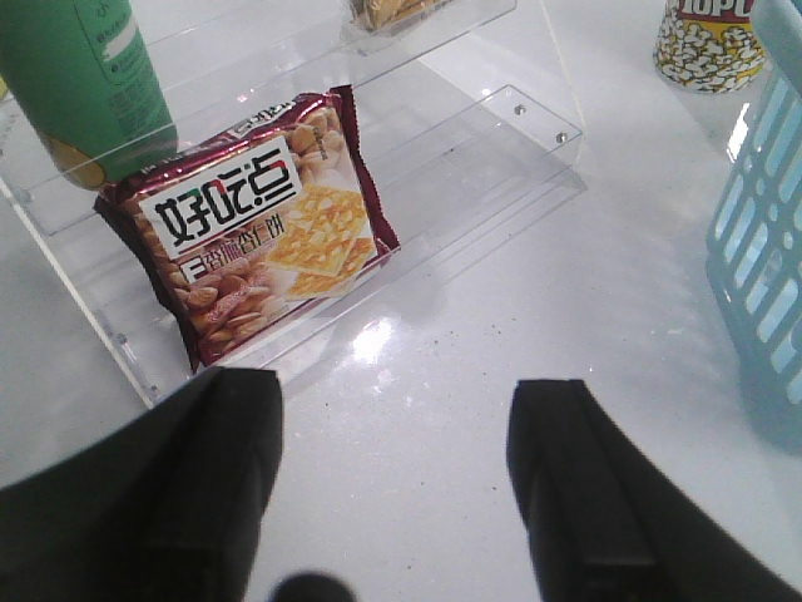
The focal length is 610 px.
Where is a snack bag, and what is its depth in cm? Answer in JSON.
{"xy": [260, 225], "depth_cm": 33.1}
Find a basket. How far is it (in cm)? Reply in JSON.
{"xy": [756, 228], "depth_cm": 34.7}
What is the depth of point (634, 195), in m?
0.46
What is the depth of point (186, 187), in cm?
30.0
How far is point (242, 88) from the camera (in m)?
0.54
